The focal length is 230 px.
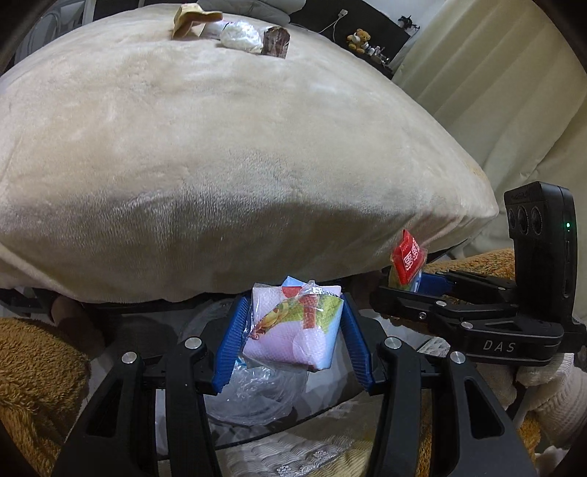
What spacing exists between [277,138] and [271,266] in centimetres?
12.1

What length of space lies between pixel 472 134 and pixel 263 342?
1559mm

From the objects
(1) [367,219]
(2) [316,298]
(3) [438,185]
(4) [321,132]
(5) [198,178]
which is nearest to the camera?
(2) [316,298]

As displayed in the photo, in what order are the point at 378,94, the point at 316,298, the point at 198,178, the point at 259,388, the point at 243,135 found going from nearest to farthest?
the point at 316,298 → the point at 198,178 → the point at 243,135 → the point at 378,94 → the point at 259,388

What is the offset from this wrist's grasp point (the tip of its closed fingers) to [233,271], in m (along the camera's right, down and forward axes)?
(-0.057, -0.010, 0.077)

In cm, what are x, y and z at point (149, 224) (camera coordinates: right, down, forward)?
(-9.1, -1.3, 12.1)

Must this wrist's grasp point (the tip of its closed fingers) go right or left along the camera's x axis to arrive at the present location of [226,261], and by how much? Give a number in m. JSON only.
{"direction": "left", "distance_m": 0.058}

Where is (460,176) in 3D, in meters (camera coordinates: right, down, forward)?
(0.359, -0.149, 0.380)

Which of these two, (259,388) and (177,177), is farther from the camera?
(259,388)

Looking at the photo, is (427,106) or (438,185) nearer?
(438,185)

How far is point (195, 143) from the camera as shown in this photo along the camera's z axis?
0.13 meters

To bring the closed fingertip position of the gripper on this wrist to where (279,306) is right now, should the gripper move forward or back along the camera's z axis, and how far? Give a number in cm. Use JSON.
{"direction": "back", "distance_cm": 2.5}

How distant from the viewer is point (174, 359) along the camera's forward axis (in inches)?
2.49

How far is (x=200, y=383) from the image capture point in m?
0.06

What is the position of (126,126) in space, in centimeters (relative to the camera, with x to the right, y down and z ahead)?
(-11.2, -7.9, 10.4)

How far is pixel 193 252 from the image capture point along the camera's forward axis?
0.515 feet

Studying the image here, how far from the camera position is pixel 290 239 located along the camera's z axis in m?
0.19

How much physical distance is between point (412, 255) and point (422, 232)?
20.0 cm

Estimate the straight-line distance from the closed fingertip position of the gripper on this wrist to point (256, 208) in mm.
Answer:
68

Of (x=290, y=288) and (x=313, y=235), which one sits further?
(x=313, y=235)

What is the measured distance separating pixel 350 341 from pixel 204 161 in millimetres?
130

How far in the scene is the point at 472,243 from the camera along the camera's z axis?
1092mm

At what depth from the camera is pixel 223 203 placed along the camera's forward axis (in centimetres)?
13.9

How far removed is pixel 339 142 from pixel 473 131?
141.2cm

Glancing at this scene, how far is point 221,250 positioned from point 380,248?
20.3cm

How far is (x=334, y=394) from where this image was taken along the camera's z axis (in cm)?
52.2

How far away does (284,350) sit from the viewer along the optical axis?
0.09 m
